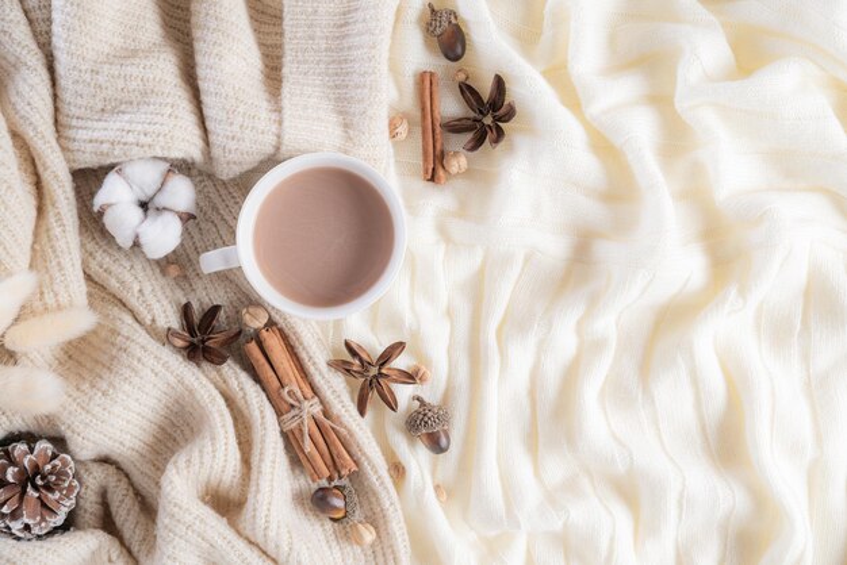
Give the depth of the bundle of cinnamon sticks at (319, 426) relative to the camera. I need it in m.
About 0.664 metres
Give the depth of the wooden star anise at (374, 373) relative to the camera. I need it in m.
About 0.664 metres
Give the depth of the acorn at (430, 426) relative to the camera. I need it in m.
About 0.663 metres
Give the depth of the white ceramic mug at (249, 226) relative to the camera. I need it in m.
About 0.635 metres
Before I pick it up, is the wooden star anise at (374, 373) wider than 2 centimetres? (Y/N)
Y
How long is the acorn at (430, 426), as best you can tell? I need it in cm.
About 3.5 centimetres
